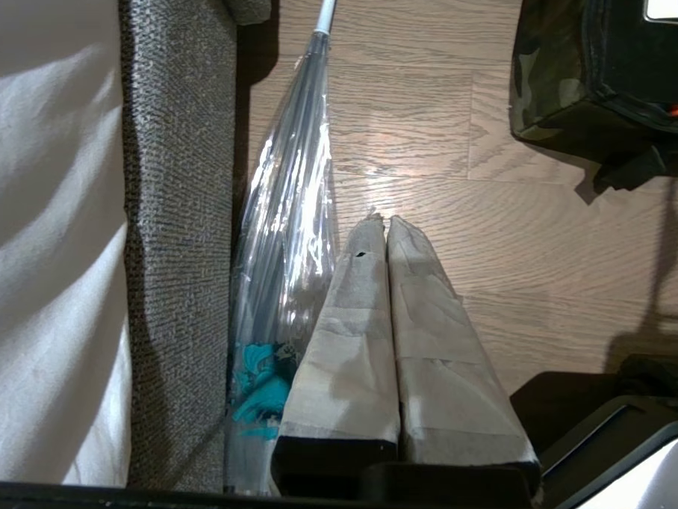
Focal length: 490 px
Q: Check whether the distance from the camera to the spot at pixel (116,439) is below 50 centimeters. Format: JSON
A: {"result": true}
Q: Can you tell how far the spot at pixel (2,254) is from the camera in centimeters? Format: JSON
A: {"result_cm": 16.6}
Q: Can you tell how much farther the camera is from the spot at pixel (496,283) than from the spot at pixel (590,26) in centimeters? Format: JSON
A: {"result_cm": 16.4}
